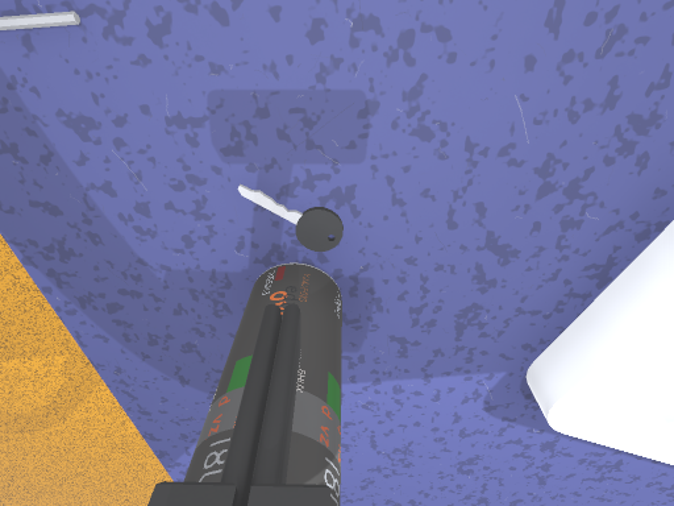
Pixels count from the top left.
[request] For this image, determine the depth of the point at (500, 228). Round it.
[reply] Approximately 7in
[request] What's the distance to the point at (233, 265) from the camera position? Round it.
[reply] Approximately 8in
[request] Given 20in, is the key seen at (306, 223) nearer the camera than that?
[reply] Yes
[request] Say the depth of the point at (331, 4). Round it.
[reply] Approximately 6in
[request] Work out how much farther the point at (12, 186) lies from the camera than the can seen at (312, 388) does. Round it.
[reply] Approximately 2in
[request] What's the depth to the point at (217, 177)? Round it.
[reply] Approximately 7in
